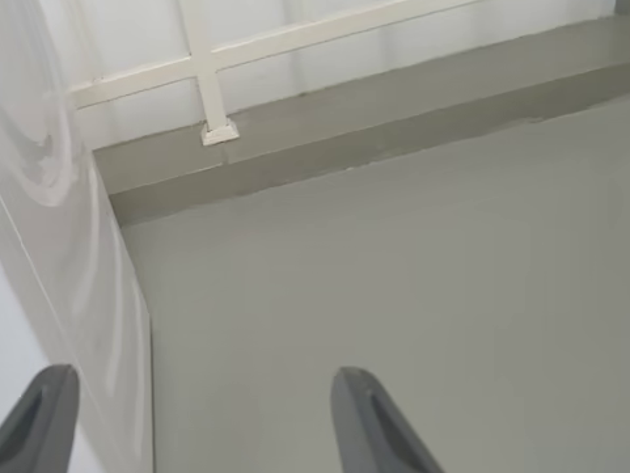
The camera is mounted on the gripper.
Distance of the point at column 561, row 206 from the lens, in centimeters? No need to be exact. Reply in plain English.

The point at column 561, row 206 appears at a camera distance of 104 cm.

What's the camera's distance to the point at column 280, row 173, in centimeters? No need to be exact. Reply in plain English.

Looking through the camera, the point at column 280, row 173 is about 125 cm away.

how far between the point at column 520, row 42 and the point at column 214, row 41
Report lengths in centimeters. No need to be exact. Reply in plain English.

Between the point at column 520, row 42 and the point at column 214, row 41, the distance is 63 cm.

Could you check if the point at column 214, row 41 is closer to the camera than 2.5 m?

Yes.

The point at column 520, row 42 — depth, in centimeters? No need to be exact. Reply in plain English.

The distance from the camera to the point at column 520, row 42 is 149 cm.

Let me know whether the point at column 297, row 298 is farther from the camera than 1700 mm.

No.

